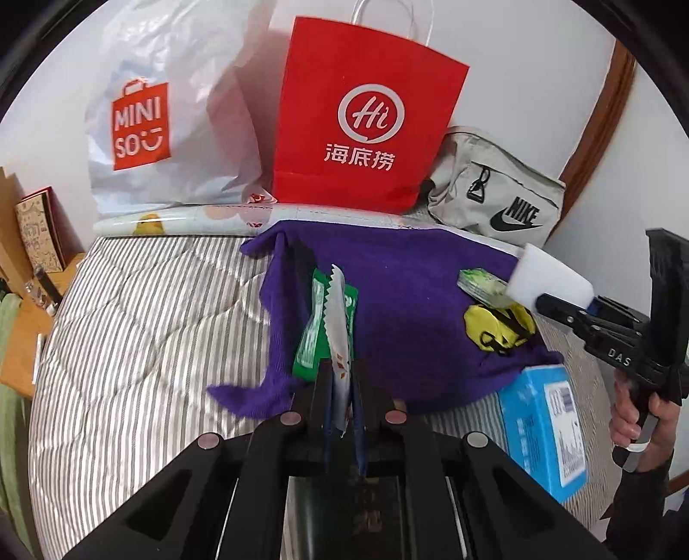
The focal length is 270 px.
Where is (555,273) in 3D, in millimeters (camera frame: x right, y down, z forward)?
(188, -22, 174)

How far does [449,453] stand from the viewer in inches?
2.53

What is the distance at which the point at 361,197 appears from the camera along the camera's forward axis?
0.374 m

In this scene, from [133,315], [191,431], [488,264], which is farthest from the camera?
[488,264]

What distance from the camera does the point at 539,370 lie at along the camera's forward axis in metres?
0.214

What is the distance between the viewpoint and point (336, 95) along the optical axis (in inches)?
9.70

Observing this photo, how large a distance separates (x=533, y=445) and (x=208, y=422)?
302 millimetres

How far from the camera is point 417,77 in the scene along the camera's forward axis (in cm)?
23.0

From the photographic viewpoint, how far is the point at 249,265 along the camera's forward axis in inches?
11.32

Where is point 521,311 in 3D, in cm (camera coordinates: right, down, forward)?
(23.5, 1.6, 28.7)

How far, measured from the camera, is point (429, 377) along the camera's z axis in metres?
0.243

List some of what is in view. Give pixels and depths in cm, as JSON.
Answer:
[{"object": "striped bedding", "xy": [142, 327], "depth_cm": 21.1}, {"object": "purple towel", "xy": [409, 310], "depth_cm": 29.5}, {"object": "yellow pouch", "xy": [495, 327], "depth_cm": 25.8}, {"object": "white Miniso bag", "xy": [164, 112], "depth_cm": 17.2}, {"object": "thin white sachet", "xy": [338, 327], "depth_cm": 12.5}, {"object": "red paper bag", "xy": [366, 116], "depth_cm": 27.3}]

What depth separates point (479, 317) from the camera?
277mm

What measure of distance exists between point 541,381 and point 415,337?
15.0 centimetres

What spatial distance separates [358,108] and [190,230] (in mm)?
254

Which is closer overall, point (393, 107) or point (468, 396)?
point (468, 396)

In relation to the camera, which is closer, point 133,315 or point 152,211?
point 133,315

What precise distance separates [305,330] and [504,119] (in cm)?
56.0
